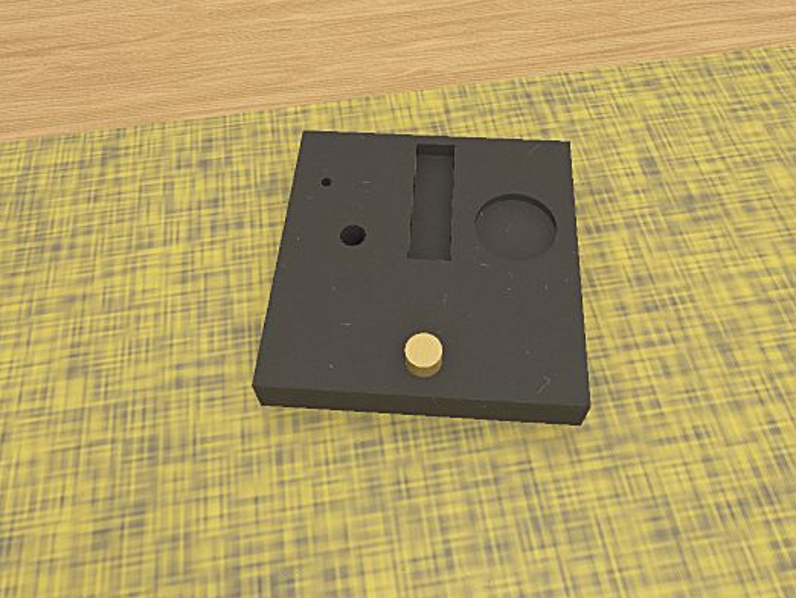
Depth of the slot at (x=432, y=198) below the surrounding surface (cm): 0.6
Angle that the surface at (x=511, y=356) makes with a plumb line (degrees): 90
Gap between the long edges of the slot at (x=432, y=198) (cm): 1.5
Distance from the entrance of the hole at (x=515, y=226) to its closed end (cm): 0.4
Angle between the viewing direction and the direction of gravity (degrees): 29
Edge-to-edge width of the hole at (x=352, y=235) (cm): 0.9
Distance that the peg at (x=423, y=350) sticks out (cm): 0.8
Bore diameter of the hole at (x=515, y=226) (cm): 3.0
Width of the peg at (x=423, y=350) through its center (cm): 1.2
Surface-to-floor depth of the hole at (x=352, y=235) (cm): 1.2
